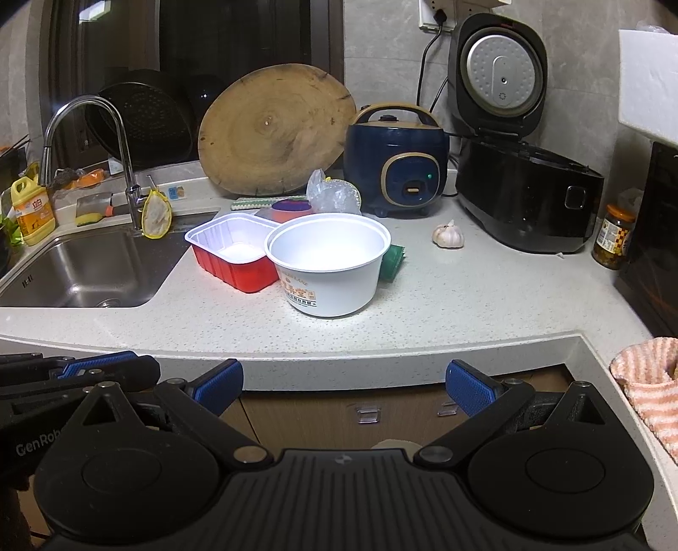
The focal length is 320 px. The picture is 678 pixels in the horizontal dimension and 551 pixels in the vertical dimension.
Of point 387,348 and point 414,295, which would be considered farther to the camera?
point 414,295

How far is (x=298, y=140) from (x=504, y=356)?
0.608 meters

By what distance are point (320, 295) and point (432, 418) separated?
0.227m

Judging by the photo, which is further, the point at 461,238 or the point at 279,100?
the point at 279,100

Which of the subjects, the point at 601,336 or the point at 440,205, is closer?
the point at 601,336

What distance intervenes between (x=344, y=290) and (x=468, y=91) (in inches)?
22.82

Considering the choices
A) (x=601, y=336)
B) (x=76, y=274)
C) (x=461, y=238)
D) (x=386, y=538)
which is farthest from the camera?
(x=76, y=274)

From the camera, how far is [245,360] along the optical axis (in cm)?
31.1

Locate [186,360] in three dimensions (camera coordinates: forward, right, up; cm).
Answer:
(30.9, -17.4, -7.9)

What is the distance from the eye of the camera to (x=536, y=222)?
17.84 inches

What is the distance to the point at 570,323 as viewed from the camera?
1.113 feet

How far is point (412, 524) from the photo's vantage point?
0.039 metres

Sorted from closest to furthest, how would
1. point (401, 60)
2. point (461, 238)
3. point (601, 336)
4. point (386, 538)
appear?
1. point (386, 538)
2. point (601, 336)
3. point (461, 238)
4. point (401, 60)

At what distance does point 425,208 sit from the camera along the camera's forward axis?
62.7 cm

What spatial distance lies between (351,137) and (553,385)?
21.78 inches

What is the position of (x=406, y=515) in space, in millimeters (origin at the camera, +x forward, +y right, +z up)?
(41, 10, -37)

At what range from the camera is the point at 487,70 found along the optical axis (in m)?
0.540

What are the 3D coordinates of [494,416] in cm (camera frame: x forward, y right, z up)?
(6.9, 3.8, -3.2)

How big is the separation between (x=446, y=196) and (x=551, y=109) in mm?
405

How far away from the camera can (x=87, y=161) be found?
2.542ft

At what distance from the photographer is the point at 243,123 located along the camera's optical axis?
0.655 m

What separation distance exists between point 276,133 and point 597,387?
76.6cm

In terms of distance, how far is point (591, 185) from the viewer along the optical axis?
406 mm
